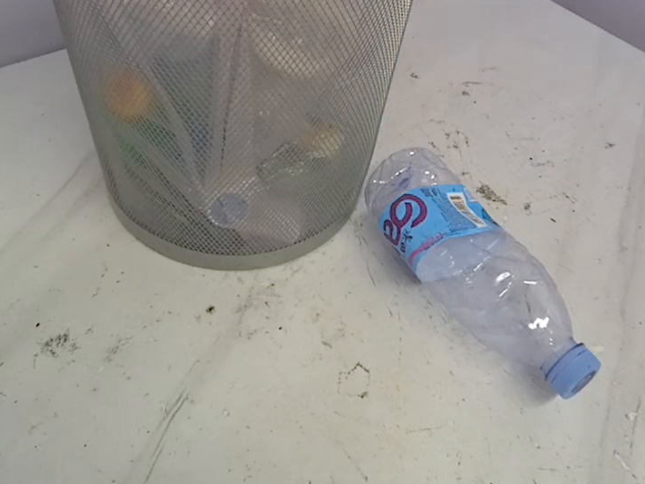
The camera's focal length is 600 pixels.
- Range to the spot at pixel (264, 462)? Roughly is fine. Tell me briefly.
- The range from the camera to the spot at pixel (264, 462) is 14 in.
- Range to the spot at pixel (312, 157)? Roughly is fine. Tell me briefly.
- The range from the camera to the spot at pixel (312, 157) is 15 in.
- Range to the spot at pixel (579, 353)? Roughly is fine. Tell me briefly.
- The range from the camera to the spot at pixel (579, 353) is 15 in.
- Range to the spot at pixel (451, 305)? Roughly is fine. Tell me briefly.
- The range from the camera to the spot at pixel (451, 305) is 16 in.
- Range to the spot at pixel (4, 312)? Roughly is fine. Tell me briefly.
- The range from the camera to the spot at pixel (4, 312) is 16 in.
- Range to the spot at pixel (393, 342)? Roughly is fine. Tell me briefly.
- The range from the camera to the spot at pixel (393, 342) is 17 in.
